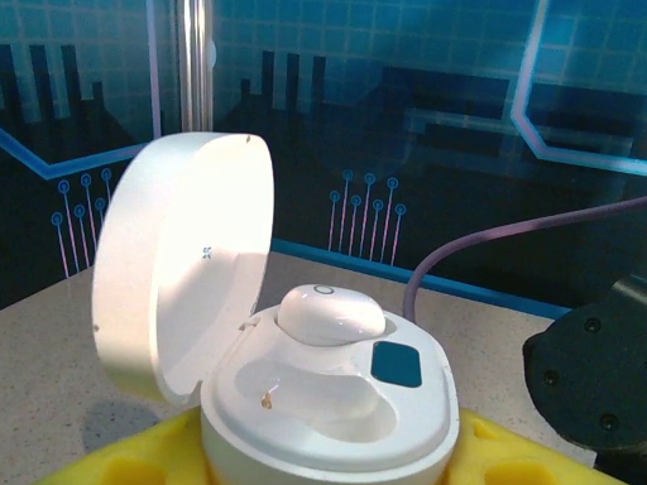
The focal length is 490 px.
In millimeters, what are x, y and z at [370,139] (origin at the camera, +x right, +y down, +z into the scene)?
(71, -155, 749)

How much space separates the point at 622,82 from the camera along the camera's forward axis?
23.78 inches

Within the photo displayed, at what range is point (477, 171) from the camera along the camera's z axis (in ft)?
2.31

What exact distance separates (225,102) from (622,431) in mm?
765

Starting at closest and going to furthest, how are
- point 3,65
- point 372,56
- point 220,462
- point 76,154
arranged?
point 220,462, point 3,65, point 76,154, point 372,56

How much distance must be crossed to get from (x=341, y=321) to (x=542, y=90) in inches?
25.72

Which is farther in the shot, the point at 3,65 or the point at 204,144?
the point at 3,65

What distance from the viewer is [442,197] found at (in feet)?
2.41

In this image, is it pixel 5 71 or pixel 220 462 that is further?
pixel 5 71

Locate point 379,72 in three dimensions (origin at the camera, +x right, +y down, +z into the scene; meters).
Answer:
(0.080, -0.243, 0.712)

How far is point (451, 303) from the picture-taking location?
0.68m

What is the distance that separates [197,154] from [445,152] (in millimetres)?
685

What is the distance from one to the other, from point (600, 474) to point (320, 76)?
74.0 cm

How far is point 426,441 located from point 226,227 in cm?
5.1

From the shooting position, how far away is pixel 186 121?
2.702 feet

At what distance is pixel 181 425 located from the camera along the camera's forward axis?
0.08 metres

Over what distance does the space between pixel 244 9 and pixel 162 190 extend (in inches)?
30.97

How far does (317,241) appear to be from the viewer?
84.3 centimetres

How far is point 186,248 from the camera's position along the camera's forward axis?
0.256ft

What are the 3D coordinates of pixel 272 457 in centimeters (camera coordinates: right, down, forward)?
(-0.6, 2.7, 6.0)

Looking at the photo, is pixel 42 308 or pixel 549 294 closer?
pixel 42 308

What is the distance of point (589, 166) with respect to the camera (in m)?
0.65

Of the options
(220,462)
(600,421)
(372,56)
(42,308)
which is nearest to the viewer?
(220,462)
